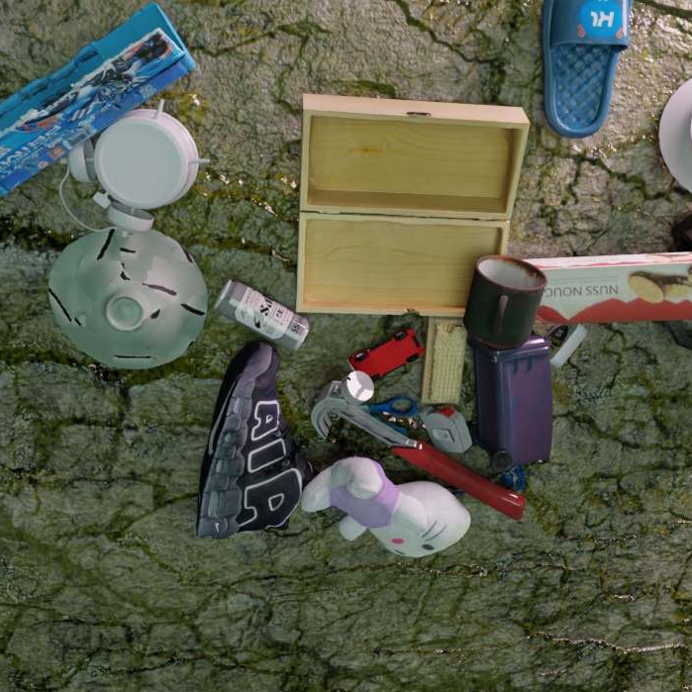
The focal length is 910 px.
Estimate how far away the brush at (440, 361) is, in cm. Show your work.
Edges: (448, 317), (441, 404)
Physical size across the line of sight ≈ 10.9 cm
Size in pixels = √((448 − 441)² + (404 − 317)²) = 87 px
Distance from the camera = focal length × physical size ÷ size in pixels = 910 × 10.9 ÷ 87 = 114.0 cm
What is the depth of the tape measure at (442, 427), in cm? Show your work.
Edges: (420, 411), (472, 444)
Physical size across the line of sight ≈ 7.7 cm
Size in pixels = √((472 − 420)² + (444 − 411)²) = 62 px
Distance from the camera = focal length × physical size ÷ size in pixels = 910 × 7.7 ÷ 62 = 113.0 cm
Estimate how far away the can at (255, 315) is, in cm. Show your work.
Edges: (220, 292), (305, 338)
Physical size across the line of sight ≈ 11.3 cm
Size in pixels = √((305 − 220)² + (338 − 292)²) = 97 px
Distance from the camera = focal length × physical size ÷ size in pixels = 910 × 11.3 ÷ 97 = 106.0 cm
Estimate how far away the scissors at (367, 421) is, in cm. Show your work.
Edges: (326, 385), (412, 447)
Physical size across the line of sight ≈ 13.3 cm
Size in pixels = √((412 − 326)² + (447 − 385)²) = 106 px
Distance from the camera = focal length × physical size ÷ size in pixels = 910 × 13.3 ÷ 106 = 114.2 cm
